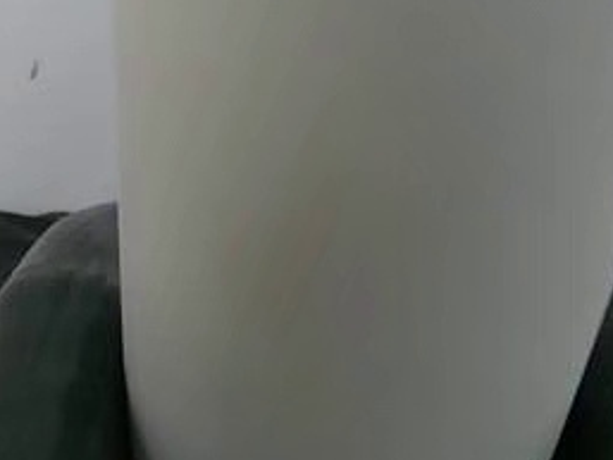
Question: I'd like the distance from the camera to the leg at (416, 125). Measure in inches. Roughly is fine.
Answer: Roughly 2 inches.

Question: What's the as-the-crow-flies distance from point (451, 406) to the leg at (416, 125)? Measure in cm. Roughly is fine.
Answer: Around 2 centimeters, point to point.

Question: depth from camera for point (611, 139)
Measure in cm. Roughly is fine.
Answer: Close to 6 centimeters.

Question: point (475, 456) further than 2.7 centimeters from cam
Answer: Yes.

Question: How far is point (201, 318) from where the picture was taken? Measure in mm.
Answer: That's 59 millimeters.

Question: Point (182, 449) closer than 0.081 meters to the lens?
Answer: Yes.

